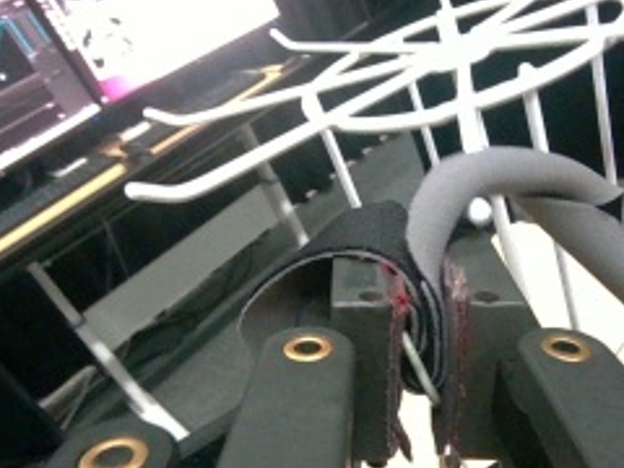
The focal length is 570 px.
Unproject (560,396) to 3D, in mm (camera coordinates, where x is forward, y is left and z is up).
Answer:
(62, -28, -18)

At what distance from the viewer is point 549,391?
6.3 cm

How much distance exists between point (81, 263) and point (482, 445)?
205.5cm

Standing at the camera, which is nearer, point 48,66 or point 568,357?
point 568,357

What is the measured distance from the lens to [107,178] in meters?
1.335

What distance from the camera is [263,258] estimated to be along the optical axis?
235.4 cm

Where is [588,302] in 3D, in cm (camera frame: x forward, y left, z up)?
(59.3, -30.3, -7.5)

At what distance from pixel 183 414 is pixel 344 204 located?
1.141m

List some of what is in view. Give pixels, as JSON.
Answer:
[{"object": "strap", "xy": [477, 191]}]

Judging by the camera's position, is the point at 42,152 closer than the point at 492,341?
No

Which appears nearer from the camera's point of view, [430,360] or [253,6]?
[430,360]

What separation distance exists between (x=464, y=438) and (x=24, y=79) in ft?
5.331

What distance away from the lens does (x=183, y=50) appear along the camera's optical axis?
1.702 m

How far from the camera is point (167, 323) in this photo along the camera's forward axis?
2.234 metres

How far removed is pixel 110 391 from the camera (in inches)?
77.96

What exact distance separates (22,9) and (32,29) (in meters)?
0.051

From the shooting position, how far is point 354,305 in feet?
0.264

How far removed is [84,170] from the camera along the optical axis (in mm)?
1475
